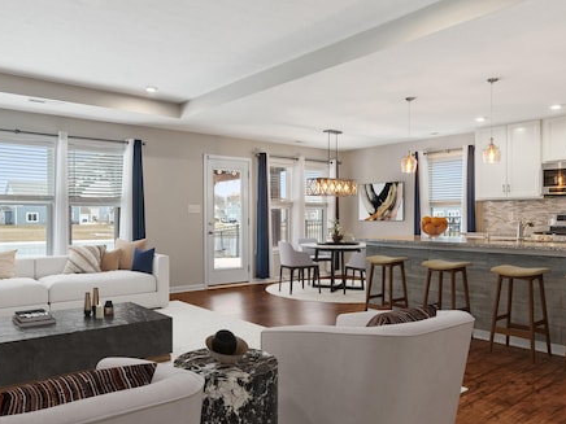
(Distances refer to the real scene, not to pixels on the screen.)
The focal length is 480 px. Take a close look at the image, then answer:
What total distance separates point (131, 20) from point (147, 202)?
3681 millimetres

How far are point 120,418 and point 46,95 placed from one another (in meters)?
5.38

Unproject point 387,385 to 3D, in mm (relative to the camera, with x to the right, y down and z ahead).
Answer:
(404, 678, 1881)

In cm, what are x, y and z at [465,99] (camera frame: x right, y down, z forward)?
(208, -129, 578)

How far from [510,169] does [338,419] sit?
6.09 m

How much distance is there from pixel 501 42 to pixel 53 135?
5368 mm

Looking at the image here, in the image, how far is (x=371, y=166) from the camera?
9363 millimetres

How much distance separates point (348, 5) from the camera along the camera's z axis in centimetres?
379

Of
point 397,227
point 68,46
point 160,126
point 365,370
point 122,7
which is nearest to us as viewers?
point 365,370

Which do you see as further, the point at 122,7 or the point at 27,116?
the point at 27,116

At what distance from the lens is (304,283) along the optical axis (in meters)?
8.16

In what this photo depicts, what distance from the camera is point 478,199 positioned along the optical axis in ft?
24.5

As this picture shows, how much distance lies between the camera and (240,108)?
6.10 metres

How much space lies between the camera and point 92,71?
5.24 meters

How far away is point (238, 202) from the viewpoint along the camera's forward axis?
834cm

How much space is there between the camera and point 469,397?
10.5 feet

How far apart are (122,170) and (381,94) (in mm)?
3822

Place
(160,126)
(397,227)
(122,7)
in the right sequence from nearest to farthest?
(122,7) → (160,126) → (397,227)

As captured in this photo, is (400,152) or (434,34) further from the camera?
(400,152)

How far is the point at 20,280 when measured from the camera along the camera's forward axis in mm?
5054

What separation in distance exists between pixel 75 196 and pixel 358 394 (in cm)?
570

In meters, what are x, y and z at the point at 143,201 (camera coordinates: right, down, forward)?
(-2.05, -0.15, 6.98)

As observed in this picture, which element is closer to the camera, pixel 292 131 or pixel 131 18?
pixel 131 18
